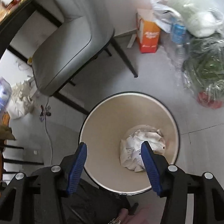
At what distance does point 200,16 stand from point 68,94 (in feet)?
3.261

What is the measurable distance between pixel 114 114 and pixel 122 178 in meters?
0.192

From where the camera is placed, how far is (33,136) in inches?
40.90

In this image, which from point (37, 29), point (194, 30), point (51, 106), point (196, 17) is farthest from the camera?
point (51, 106)

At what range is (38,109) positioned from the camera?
1.124 metres

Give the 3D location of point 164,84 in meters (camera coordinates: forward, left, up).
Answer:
(0.713, -0.310, 0.163)

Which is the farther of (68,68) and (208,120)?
(208,120)

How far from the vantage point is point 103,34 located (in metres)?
0.420

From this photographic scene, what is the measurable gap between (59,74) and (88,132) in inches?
9.85

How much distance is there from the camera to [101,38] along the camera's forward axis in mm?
424

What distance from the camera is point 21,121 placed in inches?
47.35

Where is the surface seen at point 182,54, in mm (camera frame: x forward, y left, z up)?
(546, -364, 297)

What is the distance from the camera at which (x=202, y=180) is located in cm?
5.8

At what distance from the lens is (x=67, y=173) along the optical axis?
0.241ft

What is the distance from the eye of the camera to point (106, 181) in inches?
11.42

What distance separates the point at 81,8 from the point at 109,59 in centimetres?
63.8

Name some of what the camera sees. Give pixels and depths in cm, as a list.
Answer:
- bin [105,114]: 35.7 cm
- orange box [147,34]: 65.5 cm

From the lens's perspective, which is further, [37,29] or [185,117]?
[37,29]
